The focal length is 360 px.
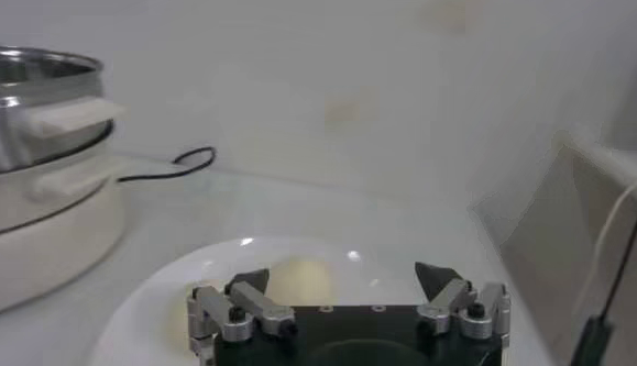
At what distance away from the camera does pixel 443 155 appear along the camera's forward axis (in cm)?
64.8

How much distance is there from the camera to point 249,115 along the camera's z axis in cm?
67.4

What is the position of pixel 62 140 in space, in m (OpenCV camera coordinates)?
(-0.265, -0.044, 0.379)

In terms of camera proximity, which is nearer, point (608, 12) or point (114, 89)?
point (608, 12)

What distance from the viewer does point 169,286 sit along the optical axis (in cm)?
40.8

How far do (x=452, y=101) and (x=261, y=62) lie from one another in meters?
0.34

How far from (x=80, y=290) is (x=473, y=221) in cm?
61.7

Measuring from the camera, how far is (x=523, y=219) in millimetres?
672

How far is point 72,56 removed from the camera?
0.49m

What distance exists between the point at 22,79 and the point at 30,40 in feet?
0.86

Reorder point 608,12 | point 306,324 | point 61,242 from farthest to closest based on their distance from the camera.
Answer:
point 608,12
point 61,242
point 306,324

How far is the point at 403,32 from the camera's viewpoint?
0.58 meters

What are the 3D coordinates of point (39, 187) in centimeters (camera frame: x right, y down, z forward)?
(-26.3, 0.4, 34.5)

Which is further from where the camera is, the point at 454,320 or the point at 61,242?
the point at 61,242

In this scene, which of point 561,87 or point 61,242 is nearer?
point 61,242

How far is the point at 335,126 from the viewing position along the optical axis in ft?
2.16

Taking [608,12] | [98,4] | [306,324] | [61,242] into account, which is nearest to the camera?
[306,324]

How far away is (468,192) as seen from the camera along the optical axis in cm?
66.8

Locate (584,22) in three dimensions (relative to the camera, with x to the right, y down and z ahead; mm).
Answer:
(404, -243, 538)

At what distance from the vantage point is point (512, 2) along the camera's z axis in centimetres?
54.3

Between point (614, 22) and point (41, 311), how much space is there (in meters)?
0.84

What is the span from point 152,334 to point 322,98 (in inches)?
17.59

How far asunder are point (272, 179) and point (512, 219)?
1.532 feet
